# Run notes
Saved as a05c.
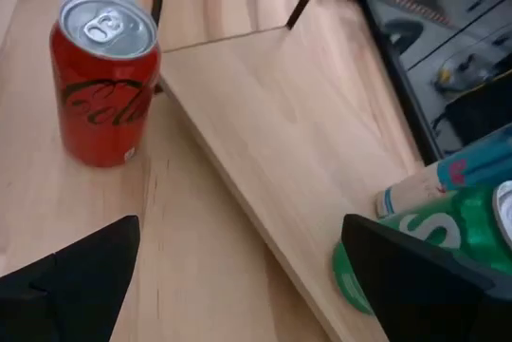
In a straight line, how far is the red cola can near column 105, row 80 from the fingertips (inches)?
4.8 in.
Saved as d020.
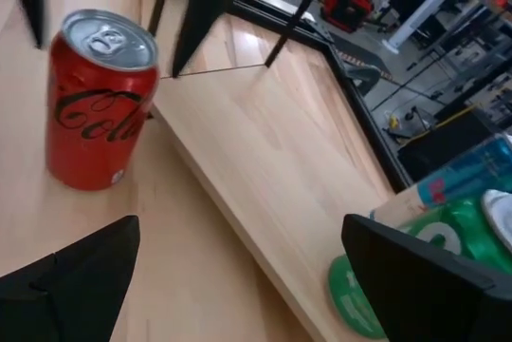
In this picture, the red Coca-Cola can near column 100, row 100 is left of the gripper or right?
Left.
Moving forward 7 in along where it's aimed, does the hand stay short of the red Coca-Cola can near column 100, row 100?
Nope.
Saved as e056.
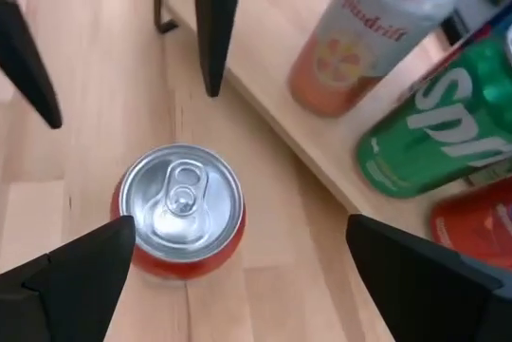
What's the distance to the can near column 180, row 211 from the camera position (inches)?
5.2 in.
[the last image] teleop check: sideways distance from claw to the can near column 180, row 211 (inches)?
Left by 1.0 in.
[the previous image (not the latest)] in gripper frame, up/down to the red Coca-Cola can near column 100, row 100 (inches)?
Up by 1.3 in.
